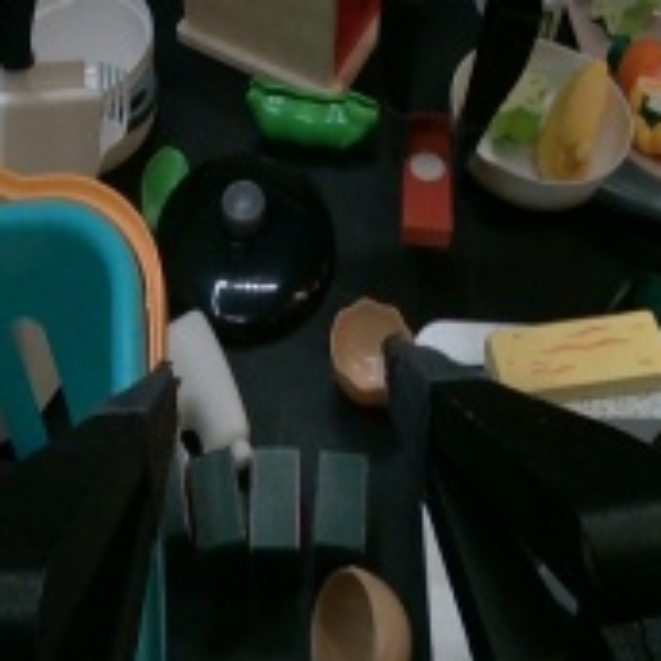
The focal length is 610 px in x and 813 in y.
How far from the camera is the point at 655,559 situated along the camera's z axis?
7.7 cm

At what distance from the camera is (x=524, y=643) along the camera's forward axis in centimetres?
10.9

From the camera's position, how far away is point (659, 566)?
0.252 ft

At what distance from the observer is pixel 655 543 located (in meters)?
0.08
